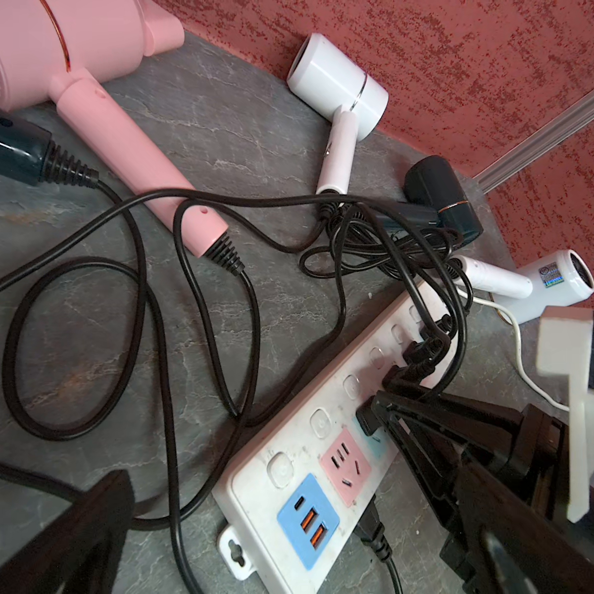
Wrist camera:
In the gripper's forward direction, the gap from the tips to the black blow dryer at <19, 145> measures 5 in.
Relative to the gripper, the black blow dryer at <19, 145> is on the left.
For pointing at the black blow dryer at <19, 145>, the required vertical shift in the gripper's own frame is up.
